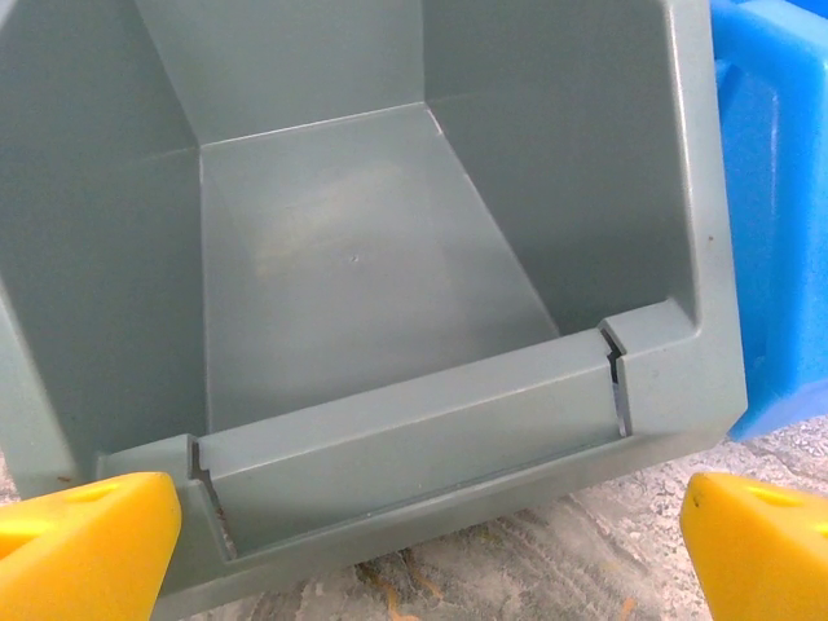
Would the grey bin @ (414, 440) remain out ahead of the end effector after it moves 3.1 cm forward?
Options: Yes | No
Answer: No
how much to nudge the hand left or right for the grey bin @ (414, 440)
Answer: Left: 0.3 cm
